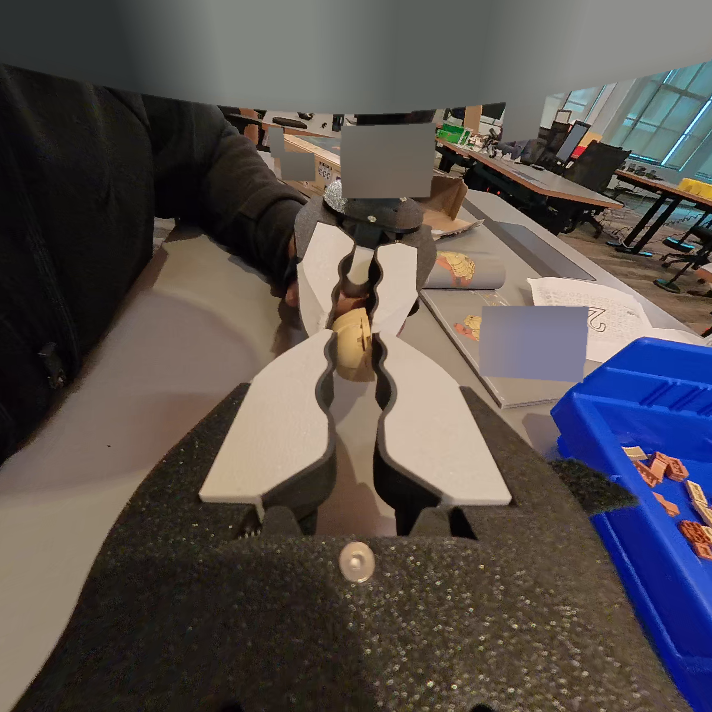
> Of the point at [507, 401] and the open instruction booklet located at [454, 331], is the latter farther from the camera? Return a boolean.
true
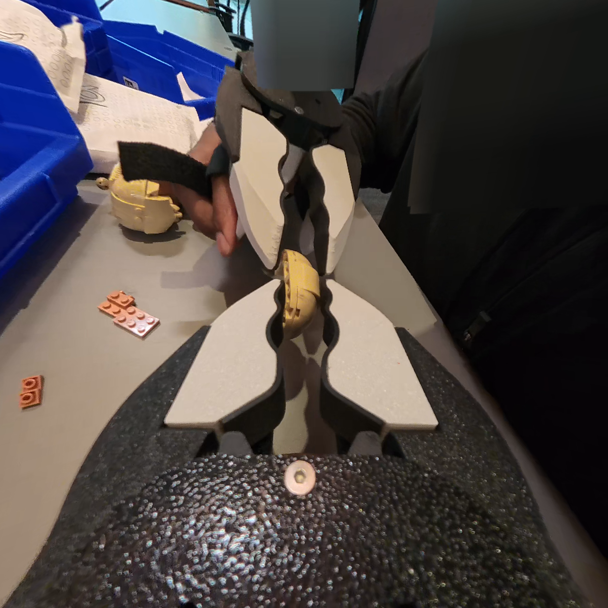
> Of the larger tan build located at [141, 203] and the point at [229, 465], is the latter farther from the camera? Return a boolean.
false
